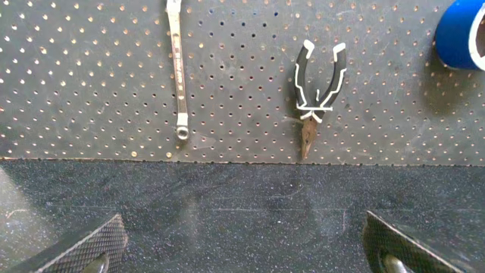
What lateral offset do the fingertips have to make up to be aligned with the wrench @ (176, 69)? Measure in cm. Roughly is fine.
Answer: Left: 9 centimeters
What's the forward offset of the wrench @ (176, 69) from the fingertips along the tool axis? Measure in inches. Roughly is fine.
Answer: 9 inches
